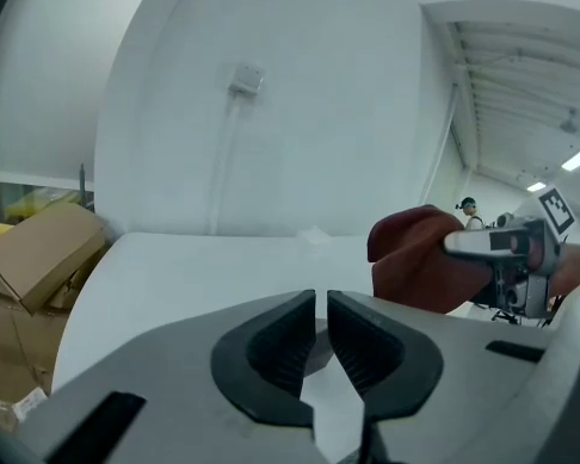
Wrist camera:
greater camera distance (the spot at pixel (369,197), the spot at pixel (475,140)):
the spot at pixel (475,140)
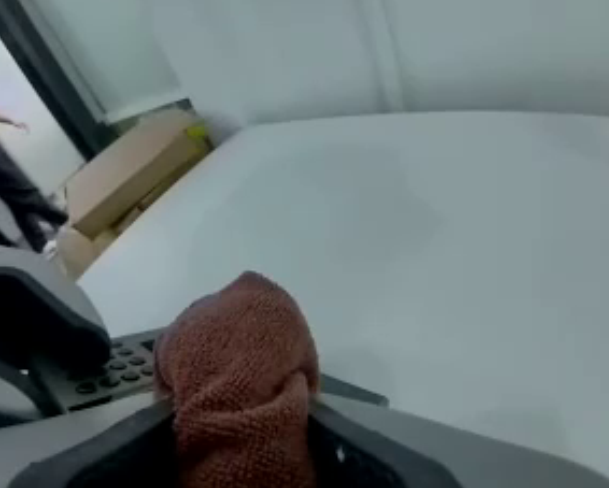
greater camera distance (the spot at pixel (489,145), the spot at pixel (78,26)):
the spot at pixel (78,26)
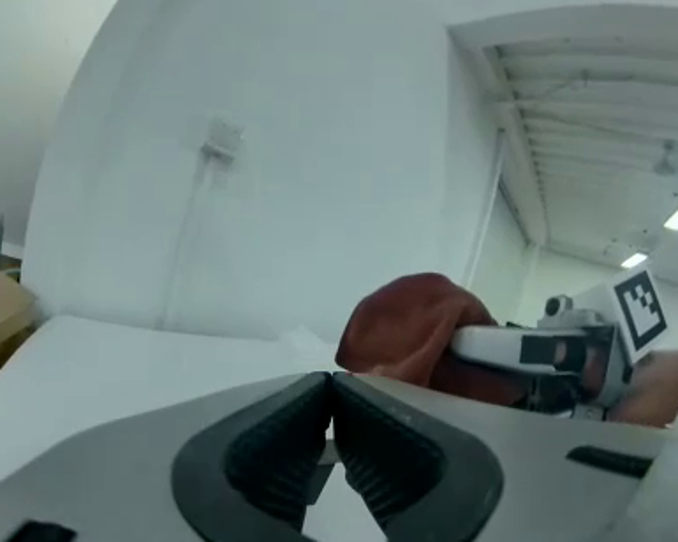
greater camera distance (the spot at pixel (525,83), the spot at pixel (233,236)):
the spot at pixel (525,83)
